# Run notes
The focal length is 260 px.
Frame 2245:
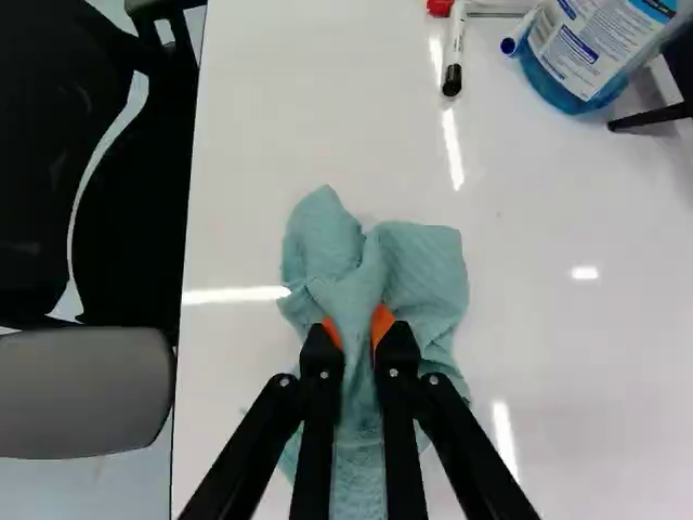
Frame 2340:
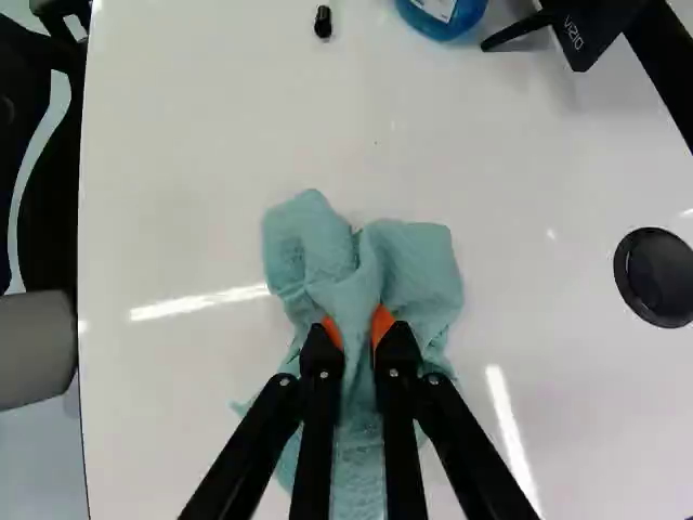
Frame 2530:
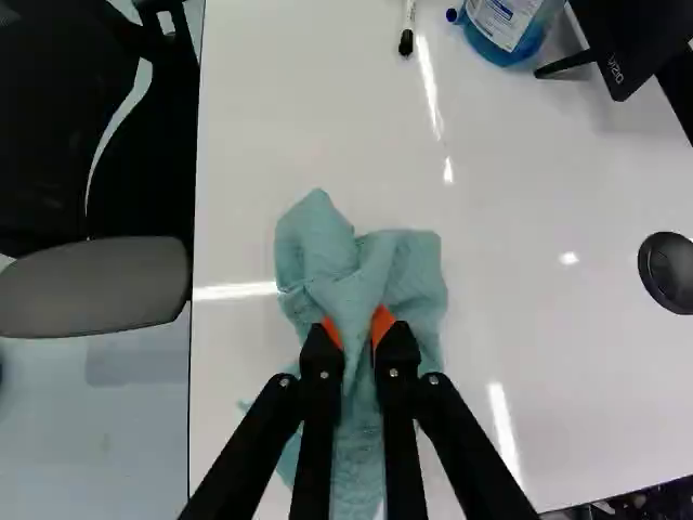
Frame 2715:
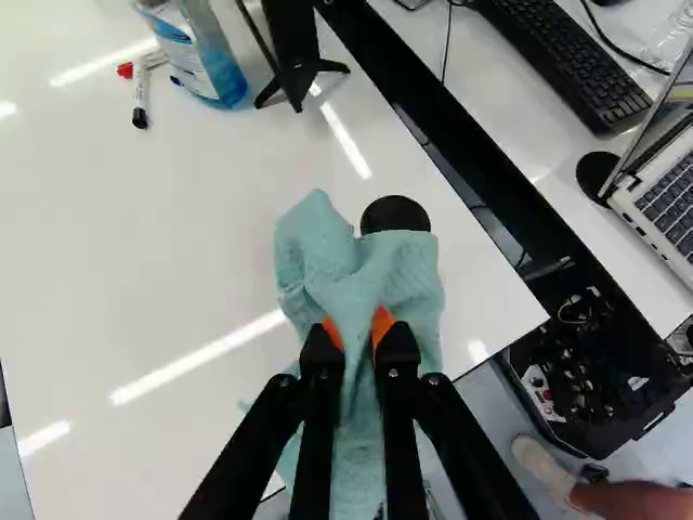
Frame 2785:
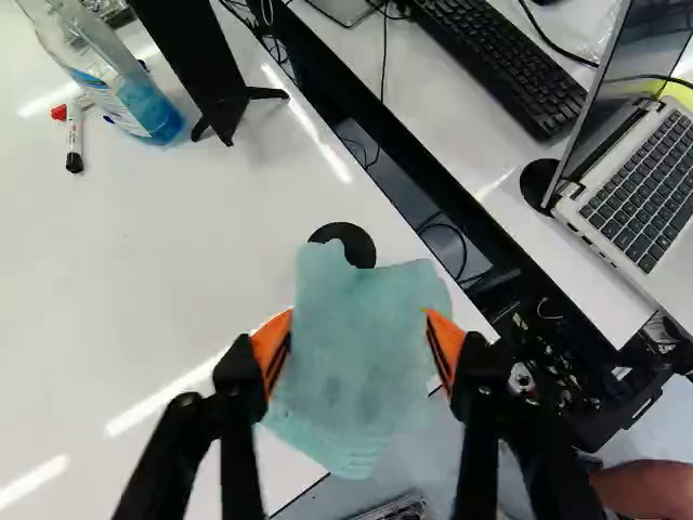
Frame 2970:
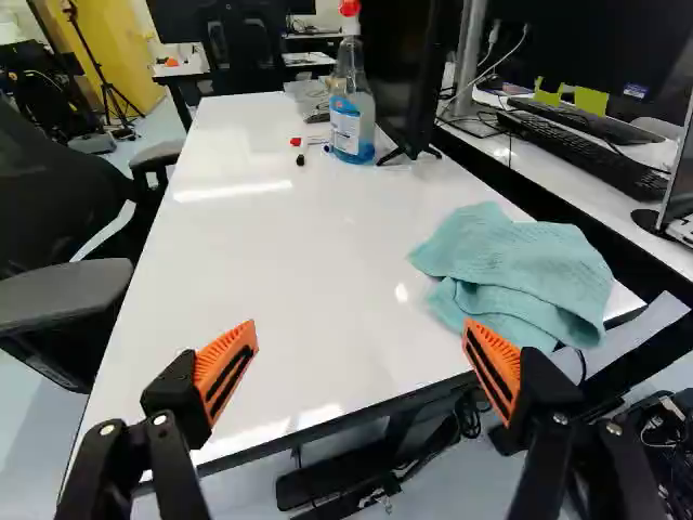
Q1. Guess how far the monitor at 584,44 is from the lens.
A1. I'd say 46.2 centimetres.

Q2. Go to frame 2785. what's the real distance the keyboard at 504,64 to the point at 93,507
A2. 72.7 centimetres

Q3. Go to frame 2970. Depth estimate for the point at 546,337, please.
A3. About 25.2 centimetres from the camera.

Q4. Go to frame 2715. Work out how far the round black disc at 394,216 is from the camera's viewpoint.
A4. About 33.3 centimetres.

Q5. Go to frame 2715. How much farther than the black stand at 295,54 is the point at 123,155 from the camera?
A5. Roughly 8.0 centimetres.

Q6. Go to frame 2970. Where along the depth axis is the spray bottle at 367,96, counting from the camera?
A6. The depth is 50.0 centimetres.

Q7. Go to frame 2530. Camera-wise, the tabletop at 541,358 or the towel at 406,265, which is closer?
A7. The towel is in front.

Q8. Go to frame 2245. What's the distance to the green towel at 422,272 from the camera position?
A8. The camera is 17.1 centimetres from the green towel at 422,272.

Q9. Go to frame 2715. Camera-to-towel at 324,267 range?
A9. I'd estimate 15.2 centimetres.

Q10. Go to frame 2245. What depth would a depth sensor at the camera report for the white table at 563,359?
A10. 20.7 centimetres, roughly.

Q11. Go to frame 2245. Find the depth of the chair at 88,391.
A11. I'd say 18.5 centimetres.

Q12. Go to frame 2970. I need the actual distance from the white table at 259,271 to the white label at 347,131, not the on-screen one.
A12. Close to 36.2 centimetres.

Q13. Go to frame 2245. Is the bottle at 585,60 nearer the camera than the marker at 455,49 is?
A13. Yes.

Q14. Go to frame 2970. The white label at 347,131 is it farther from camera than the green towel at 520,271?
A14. Yes.

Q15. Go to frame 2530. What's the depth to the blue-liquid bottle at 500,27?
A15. Approximately 28.9 centimetres.

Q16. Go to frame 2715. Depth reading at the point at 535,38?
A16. It's 37.4 centimetres away.

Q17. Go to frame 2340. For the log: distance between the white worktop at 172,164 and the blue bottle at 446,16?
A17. About 29.8 centimetres apart.

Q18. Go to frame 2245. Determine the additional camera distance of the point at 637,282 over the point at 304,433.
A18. The point at 637,282 sits 12.1 centimetres further back.

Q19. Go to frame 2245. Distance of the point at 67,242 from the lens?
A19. Its depth is about 43.8 centimetres.

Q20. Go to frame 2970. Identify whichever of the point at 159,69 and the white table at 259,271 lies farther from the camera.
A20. I think the point at 159,69.

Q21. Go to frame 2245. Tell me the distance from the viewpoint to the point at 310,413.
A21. That's 10.8 centimetres.

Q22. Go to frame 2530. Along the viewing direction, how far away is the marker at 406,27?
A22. Approximately 32.6 centimetres.

